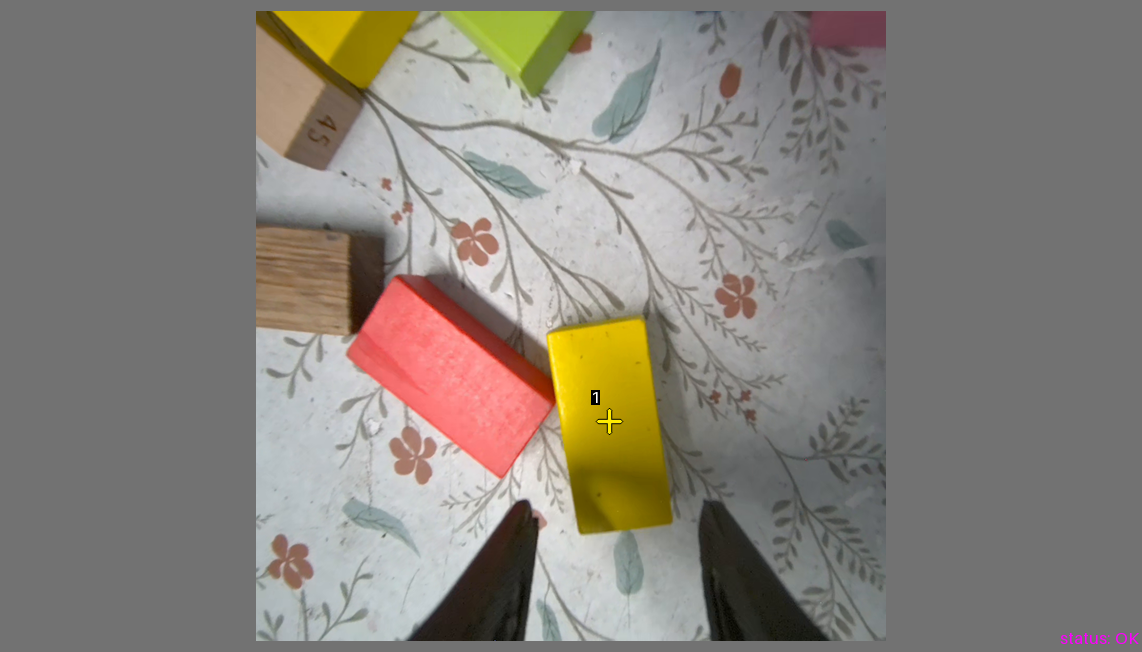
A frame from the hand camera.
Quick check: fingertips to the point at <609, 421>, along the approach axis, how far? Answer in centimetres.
2.0 cm
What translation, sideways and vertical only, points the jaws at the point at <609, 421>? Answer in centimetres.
left by 0.4 cm, then up by 1.5 cm
